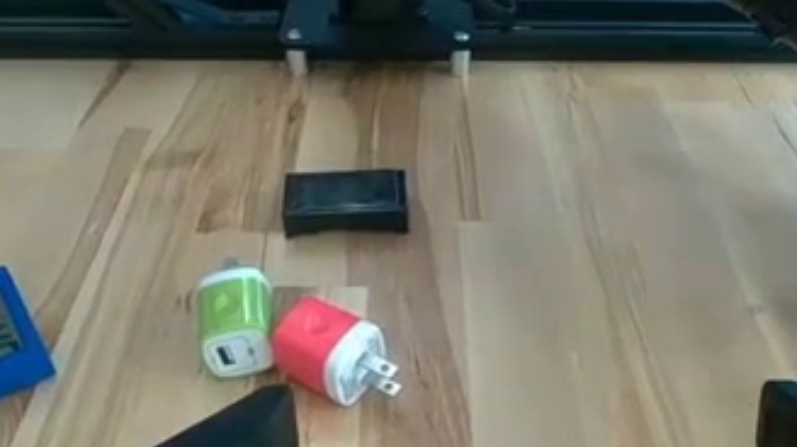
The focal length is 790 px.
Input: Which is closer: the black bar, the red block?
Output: the red block
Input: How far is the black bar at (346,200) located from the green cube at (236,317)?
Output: 4.0 inches
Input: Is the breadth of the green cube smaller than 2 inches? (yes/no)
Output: yes
